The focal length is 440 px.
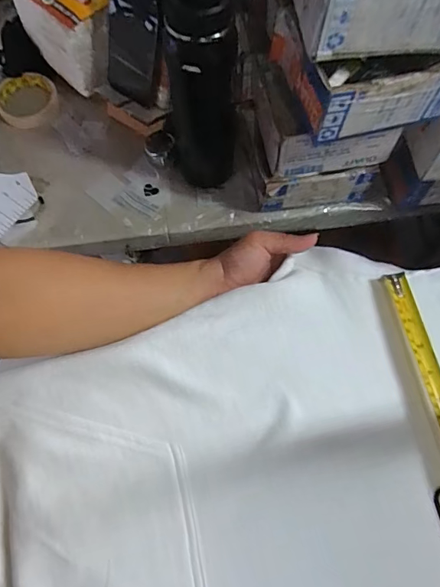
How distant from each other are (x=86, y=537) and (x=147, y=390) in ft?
0.409

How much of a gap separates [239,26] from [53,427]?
520 millimetres

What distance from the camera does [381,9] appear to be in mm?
363

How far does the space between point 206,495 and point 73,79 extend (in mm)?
632

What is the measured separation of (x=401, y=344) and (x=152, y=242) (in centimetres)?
36.8

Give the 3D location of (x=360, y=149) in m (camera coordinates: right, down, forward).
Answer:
(0.171, -0.173, 0.539)

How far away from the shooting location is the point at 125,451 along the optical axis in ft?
1.227

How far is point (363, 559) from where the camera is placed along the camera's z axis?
1.114ft

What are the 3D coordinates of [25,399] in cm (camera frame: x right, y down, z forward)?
(-17.1, 9.4, 39.0)

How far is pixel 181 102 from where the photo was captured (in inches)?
25.67

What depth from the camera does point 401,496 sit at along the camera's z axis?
35.6 centimetres

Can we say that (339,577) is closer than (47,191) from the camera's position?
Yes

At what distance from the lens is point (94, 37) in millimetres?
628

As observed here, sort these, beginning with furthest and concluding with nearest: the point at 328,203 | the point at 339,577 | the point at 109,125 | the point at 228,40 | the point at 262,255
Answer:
1. the point at 109,125
2. the point at 328,203
3. the point at 228,40
4. the point at 262,255
5. the point at 339,577

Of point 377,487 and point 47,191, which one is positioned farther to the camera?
point 47,191

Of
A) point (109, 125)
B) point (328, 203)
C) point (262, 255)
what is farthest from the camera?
point (109, 125)

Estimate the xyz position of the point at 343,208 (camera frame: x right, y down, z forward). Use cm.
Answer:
(17.9, -12.2, 63.9)

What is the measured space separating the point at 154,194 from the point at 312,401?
1.294ft

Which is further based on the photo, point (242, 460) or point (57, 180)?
point (57, 180)

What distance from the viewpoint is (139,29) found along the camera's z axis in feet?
1.866

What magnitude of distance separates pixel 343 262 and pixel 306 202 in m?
0.198

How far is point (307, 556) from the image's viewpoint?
342mm

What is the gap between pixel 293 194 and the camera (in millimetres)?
587
